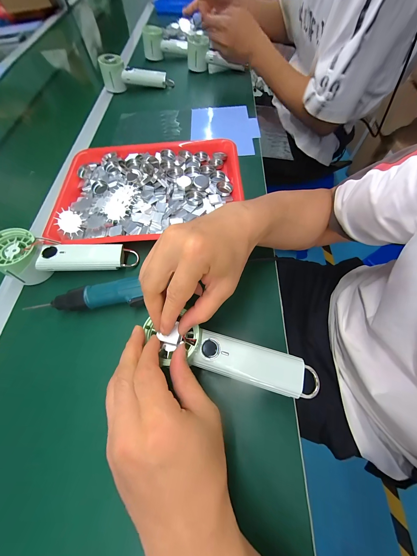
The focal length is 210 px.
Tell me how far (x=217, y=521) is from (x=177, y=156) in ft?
1.677

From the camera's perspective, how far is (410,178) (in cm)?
23.1

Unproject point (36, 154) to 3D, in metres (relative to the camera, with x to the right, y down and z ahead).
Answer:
(-1.063, -0.762, 1.288)

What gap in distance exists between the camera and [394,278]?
0.865ft

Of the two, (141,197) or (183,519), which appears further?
(141,197)

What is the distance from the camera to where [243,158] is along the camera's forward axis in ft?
1.440

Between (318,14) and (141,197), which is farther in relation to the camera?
(318,14)

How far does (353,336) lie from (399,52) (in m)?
0.614

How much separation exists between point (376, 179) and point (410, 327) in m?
0.186

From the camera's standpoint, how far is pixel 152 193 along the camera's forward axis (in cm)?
38.6

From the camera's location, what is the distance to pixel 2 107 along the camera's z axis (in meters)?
1.090

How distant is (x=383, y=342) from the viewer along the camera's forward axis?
11.22 inches

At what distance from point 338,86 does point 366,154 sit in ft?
3.689

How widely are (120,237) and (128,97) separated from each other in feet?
1.873

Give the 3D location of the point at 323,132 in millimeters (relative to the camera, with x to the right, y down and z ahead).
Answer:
(296, -375, 537)

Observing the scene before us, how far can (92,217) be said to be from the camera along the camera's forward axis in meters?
0.347

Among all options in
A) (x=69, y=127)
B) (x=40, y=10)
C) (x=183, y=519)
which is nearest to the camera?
(x=183, y=519)

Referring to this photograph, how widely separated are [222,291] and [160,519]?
163mm

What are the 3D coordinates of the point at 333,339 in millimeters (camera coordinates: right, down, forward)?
(229, 114, 383)

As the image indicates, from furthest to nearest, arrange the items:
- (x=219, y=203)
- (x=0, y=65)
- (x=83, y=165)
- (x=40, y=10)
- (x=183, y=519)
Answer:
(x=40, y=10) > (x=0, y=65) > (x=83, y=165) > (x=219, y=203) > (x=183, y=519)

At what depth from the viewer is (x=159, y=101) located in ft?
2.105

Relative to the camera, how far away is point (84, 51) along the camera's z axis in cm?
122.4

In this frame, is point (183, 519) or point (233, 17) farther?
point (233, 17)
